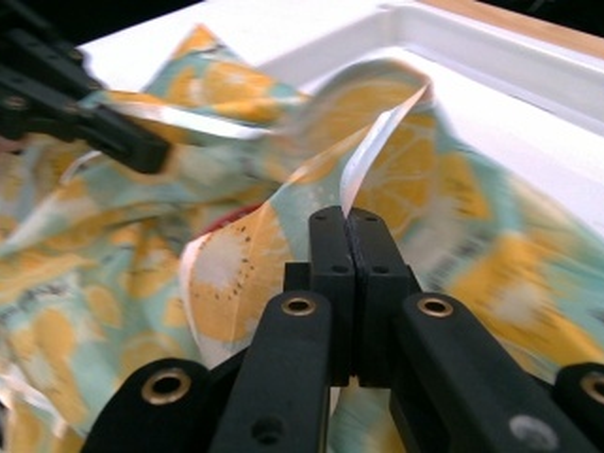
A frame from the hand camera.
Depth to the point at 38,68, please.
~20.1 centimeters

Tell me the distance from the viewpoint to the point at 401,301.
~7.8 centimeters

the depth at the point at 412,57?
~38.4 centimeters

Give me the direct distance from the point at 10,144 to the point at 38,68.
~4.3 centimeters

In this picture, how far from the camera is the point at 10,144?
~21.4 centimeters

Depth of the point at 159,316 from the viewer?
~20.4 centimeters

